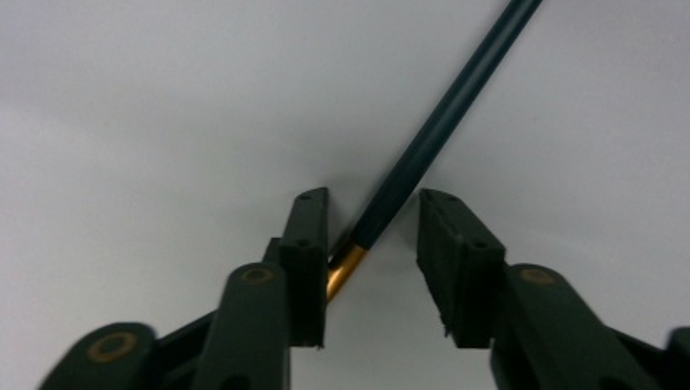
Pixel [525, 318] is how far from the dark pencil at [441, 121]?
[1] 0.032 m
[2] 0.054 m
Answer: [2] 0.054 m
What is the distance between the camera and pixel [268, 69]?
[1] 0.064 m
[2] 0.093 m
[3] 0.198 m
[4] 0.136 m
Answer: [2] 0.093 m
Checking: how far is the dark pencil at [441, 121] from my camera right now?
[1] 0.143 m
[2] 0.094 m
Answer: [2] 0.094 m
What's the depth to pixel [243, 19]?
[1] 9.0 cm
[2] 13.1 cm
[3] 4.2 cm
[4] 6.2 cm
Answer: [1] 9.0 cm
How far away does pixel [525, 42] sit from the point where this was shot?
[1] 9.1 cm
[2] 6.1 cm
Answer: [1] 9.1 cm
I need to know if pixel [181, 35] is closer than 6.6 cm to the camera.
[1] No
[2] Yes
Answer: [1] No
